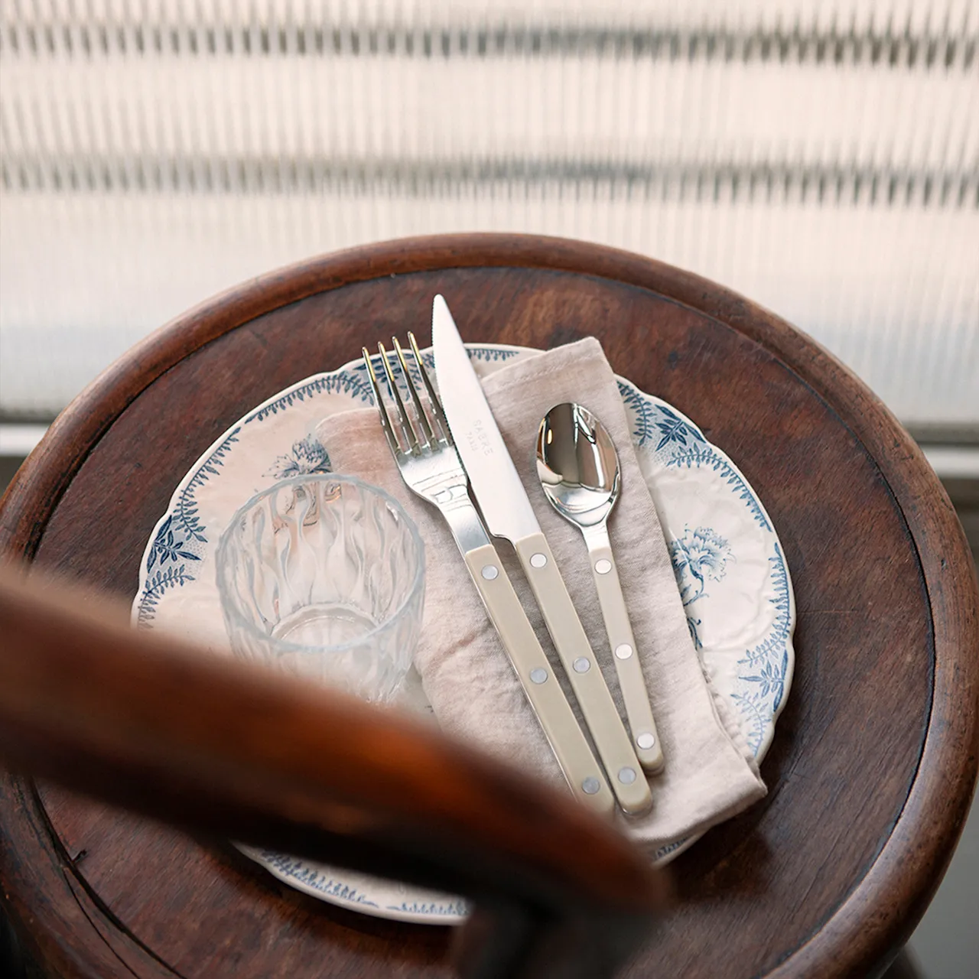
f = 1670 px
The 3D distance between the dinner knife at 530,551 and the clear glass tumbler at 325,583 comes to 8.4 centimetres.
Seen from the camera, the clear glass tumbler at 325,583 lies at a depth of 66.6 centimetres.
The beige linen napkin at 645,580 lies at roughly 65.2 centimetres from the camera.
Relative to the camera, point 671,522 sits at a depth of 67.4 centimetres.
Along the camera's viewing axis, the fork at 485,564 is 64.3 centimetres out.
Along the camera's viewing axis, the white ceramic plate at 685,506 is 67.8 centimetres out.
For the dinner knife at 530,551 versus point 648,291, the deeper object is point 648,291.
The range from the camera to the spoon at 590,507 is 67.0 centimetres.
